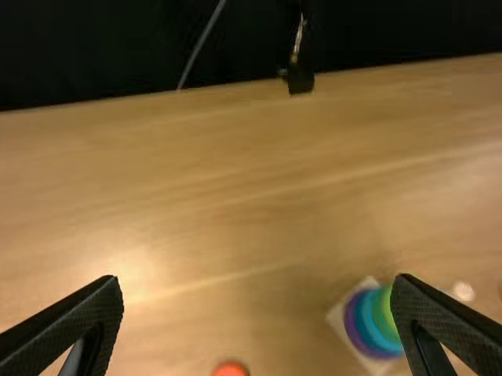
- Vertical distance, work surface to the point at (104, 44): 0.060 metres.
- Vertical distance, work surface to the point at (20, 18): 0.109 metres.
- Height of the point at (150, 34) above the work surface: 0.069 metres.
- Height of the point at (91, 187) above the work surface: 0.000 metres.
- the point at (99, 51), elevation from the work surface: 0.049 metres.
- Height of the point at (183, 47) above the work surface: 0.038 metres.
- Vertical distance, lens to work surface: 0.402 metres.
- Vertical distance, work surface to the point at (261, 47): 0.025 metres.
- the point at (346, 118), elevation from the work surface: 0.000 metres.
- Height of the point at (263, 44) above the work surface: 0.032 metres.
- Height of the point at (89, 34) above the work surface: 0.078 metres.
